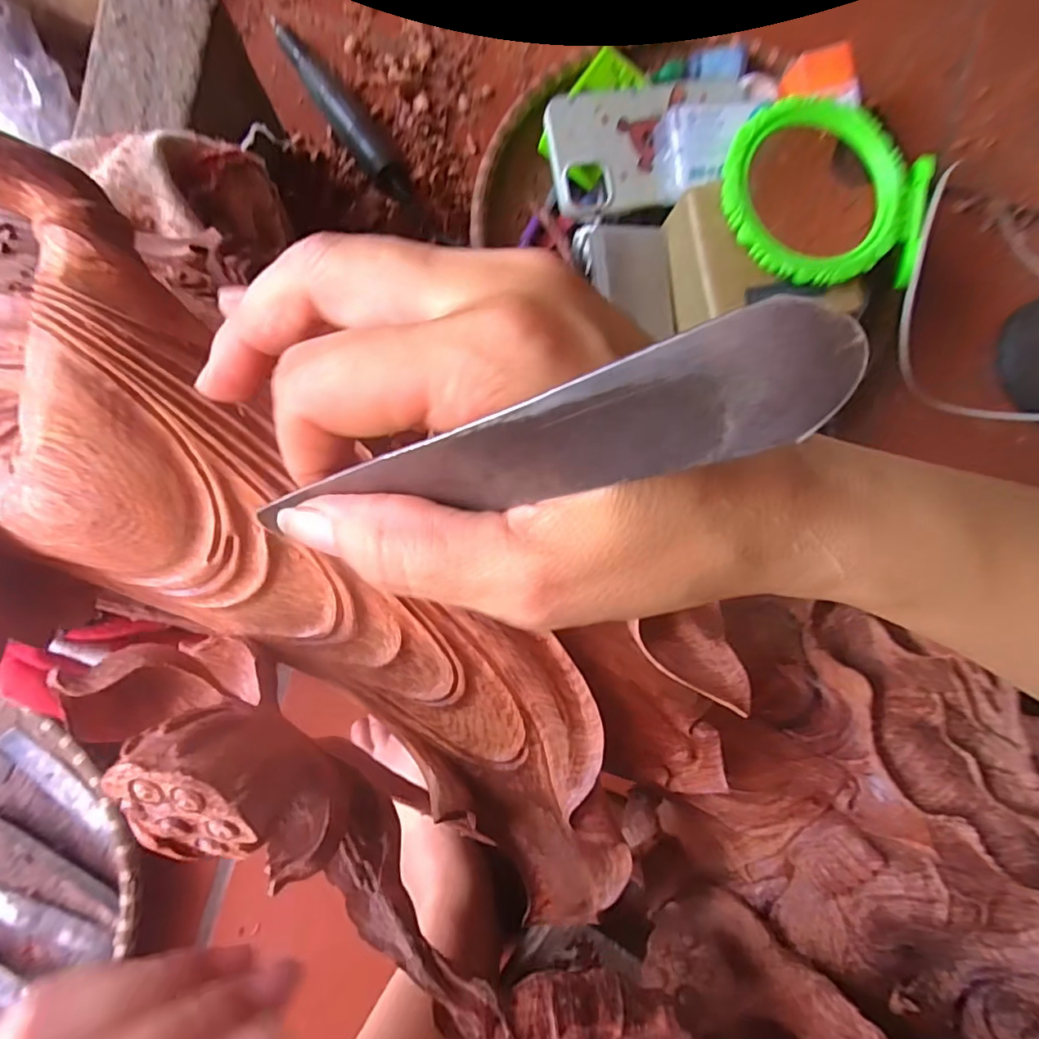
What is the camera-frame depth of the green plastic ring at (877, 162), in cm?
38.5
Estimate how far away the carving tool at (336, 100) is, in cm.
43.0
